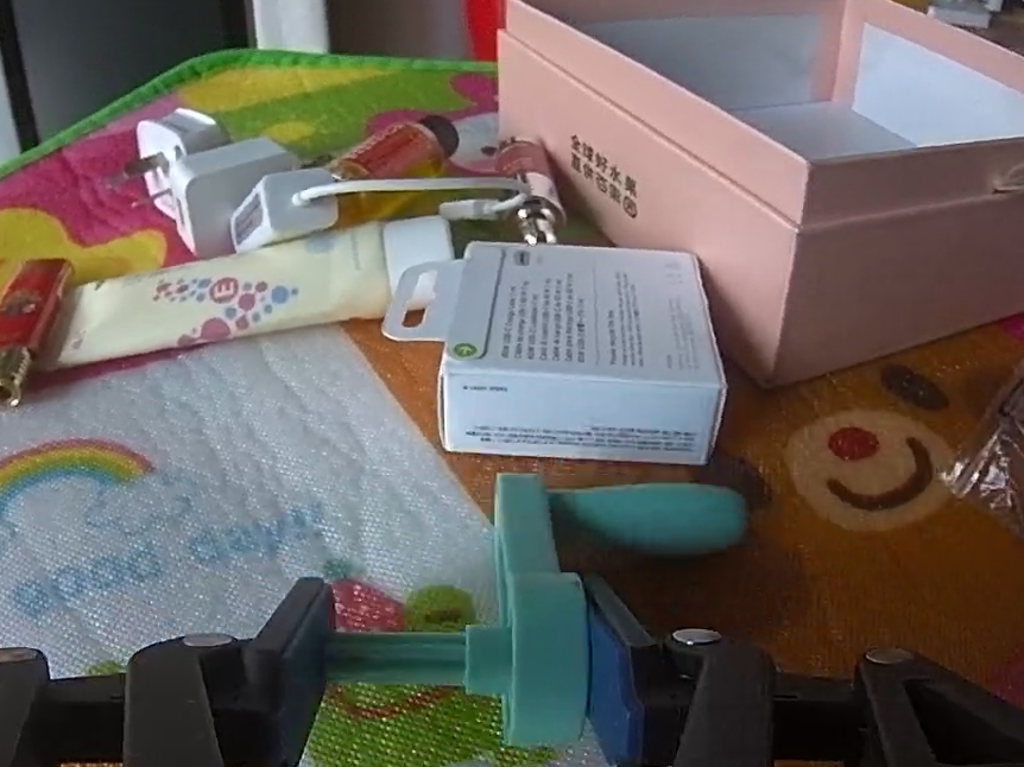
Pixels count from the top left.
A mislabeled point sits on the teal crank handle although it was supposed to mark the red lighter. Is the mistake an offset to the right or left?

Right

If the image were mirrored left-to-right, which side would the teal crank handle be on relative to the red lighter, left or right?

Left

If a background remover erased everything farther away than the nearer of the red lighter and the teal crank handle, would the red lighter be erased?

Yes

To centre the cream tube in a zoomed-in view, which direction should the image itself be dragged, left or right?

Right

